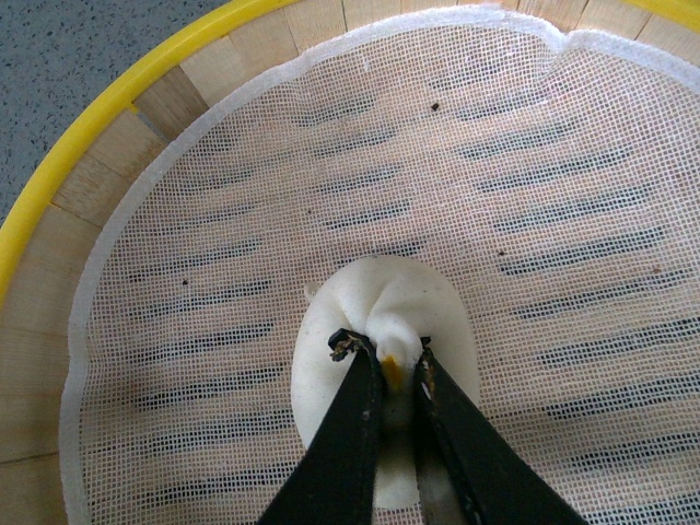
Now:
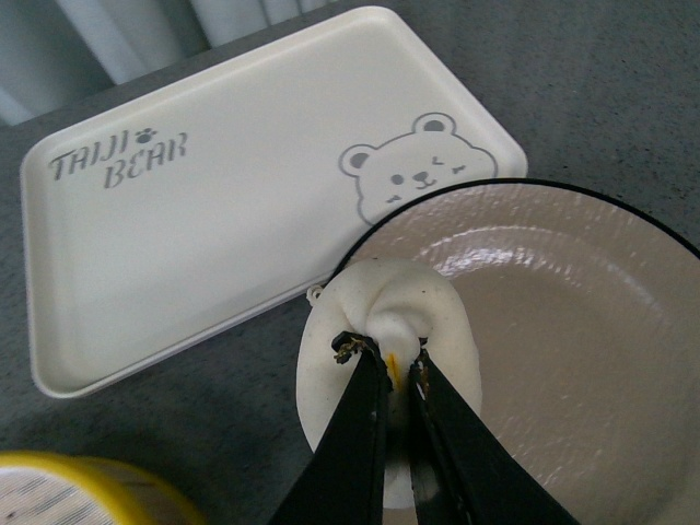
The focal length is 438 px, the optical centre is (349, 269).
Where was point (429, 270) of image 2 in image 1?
moved
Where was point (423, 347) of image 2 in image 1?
on the gripper
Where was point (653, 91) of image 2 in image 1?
out of view
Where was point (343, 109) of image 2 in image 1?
out of view
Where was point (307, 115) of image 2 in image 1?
out of view
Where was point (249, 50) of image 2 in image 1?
out of view
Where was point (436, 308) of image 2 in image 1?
moved
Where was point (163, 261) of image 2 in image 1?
out of view
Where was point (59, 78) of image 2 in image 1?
out of view
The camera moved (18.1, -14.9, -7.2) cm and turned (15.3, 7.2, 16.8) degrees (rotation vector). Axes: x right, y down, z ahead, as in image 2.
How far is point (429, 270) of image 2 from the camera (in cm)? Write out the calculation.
Same point in image 1: it moved, so can't triangulate
Depth ~ 11.3 cm
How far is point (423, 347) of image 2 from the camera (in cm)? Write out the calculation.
Same point in image 1: it moves with the camera, so can't triangulate
Depth ~ 9.7 cm
